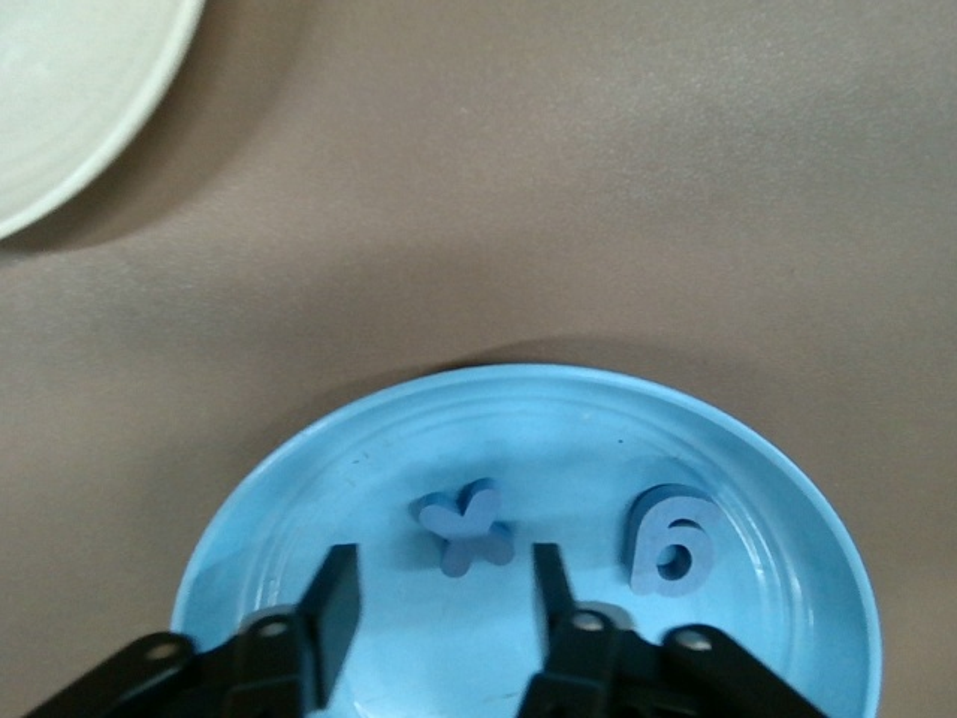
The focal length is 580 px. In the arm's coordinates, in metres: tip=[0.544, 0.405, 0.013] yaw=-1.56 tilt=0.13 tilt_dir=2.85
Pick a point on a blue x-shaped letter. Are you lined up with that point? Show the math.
Blue x-shaped letter: at (467, 527)
Where the gripper would land: (445, 561)
Error right in the picture ≈ 0.007 m
Error up in the picture ≈ 0.010 m
Picture right, in the arm's axes = (cos(yaw), sin(yaw)) = (cos(-1.56), sin(-1.56)) = (0.011, -1.000)
Picture up, in the arm's axes = (-sin(yaw), cos(yaw)) = (1.000, 0.011)
Move = error right · picture right + error up · picture up = 0.007 · (0.011, -1.000) + 0.010 · (1.000, 0.011) = (0.010, -0.007) m
New position = tip + move = (0.544, 0.405) + (0.010, -0.007) = (0.554, 0.398) m
Length of the move = √(0.010² + (-0.007)²) = 0.012 m
Lined up (within 0.02 m)? 0.012 < 0.02, so yes
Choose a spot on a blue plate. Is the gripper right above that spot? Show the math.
Blue plate: at (778, 494)
Where the gripper would land: (445, 561)
Error right in the picture ≈ 0.091 m
Error up in the picture ≈ 0.023 m
Picture right, in the arm's axes = (cos(yaw), sin(yaw)) = (cos(-1.56), sin(-1.56)) = (0.011, -1.000)
Picture up, in the arm's axes = (-sin(yaw), cos(yaw)) = (1.000, 0.011)
Move = error right · picture right + error up · picture up = 0.091 · (0.011, -1.000) + 0.023 · (1.000, 0.011) = (0.024, -0.091) m
New position = tip + move = (0.544, 0.405) + (0.024, -0.091) = (0.568, 0.314) m
Length of the move = √(0.024² + (-0.091)²) = 0.094 m
Lined up (within 0.02 m)? 0.094 ≥ 0.02, so no
